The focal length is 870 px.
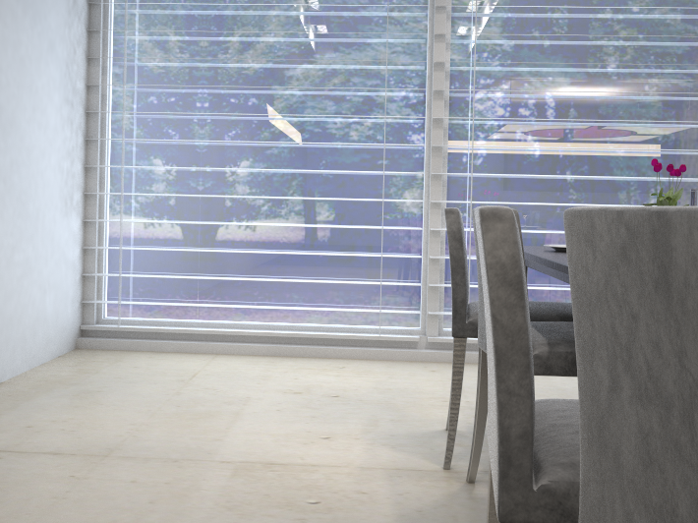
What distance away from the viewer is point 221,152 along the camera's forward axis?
4494 millimetres

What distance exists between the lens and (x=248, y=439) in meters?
2.81

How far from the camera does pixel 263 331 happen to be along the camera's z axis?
443cm

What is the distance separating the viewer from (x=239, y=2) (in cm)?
445

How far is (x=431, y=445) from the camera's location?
2817 mm

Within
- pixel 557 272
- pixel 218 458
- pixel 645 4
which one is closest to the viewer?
pixel 557 272

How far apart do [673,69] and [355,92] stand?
1605 millimetres

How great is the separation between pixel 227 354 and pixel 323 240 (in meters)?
0.76

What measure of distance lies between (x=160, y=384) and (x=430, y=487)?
1567 mm

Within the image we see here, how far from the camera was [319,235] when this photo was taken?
450 centimetres

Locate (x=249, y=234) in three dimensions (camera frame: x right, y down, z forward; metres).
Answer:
(-0.52, -0.14, 4.51)

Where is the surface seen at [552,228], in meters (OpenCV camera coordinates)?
(1.03, -0.17, 4.45)

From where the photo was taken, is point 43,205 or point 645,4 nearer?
point 43,205

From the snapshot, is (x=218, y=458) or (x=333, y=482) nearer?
(x=333, y=482)

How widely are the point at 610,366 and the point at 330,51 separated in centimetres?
387

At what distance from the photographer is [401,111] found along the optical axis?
445 cm

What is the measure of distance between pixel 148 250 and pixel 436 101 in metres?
1.68

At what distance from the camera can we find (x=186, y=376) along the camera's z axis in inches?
150

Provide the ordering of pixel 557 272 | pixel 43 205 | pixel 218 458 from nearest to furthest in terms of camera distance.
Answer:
pixel 557 272 → pixel 218 458 → pixel 43 205

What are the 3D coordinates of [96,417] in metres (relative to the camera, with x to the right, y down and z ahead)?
(-0.88, 0.54, 3.04)

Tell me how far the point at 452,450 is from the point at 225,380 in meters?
1.42

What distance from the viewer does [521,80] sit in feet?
14.5
